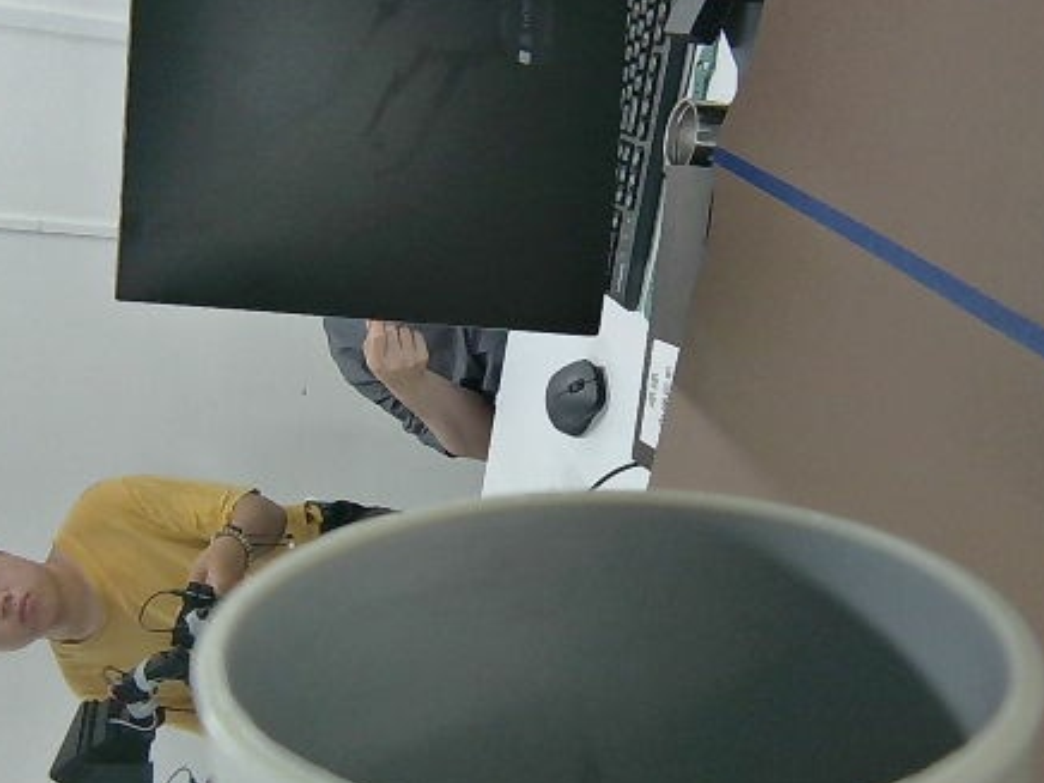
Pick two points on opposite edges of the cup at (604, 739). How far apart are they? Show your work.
Real size ~ 7.6 cm
Edges: (209, 739), (1033, 739)
Apparent size = 1033 - 209 = 824 px
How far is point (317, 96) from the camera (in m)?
0.678
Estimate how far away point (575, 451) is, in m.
1.188
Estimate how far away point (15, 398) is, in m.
2.516
